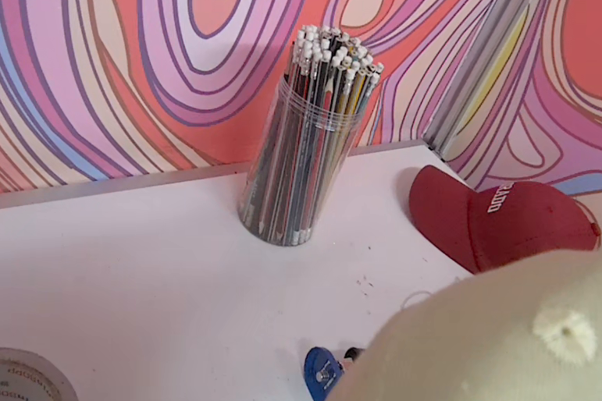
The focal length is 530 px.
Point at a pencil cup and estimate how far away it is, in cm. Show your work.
Pixel: (308, 134)
Edge pixels: (258, 153), (334, 177)
Size in the image = sqrt((334 - 258)^2 + (177 - 153)^2) = 80 px
Physical size: about 7.5 cm
Depth = focal length * physical size / size in the image = 530 * 7.5 / 80 = 49.7 cm
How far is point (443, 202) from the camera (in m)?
0.66
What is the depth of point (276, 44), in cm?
57.2
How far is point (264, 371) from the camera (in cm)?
42.4
